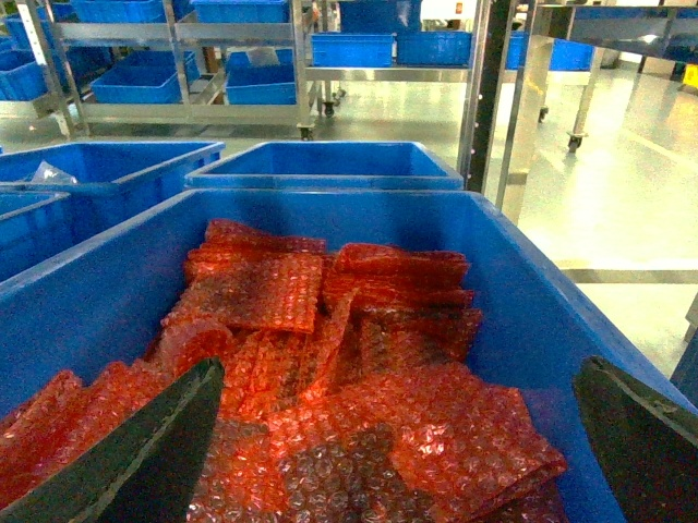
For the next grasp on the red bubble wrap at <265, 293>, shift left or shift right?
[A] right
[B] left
B
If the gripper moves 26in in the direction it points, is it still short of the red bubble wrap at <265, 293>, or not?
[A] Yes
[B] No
B
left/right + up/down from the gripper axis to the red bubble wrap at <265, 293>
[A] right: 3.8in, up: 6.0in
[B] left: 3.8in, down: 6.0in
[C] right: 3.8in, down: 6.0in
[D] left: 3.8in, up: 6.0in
B
